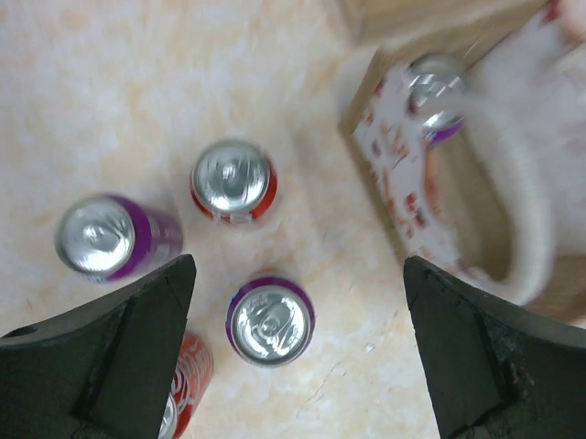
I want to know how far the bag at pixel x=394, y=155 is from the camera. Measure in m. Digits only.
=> 0.274
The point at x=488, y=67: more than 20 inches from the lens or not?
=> Nope.
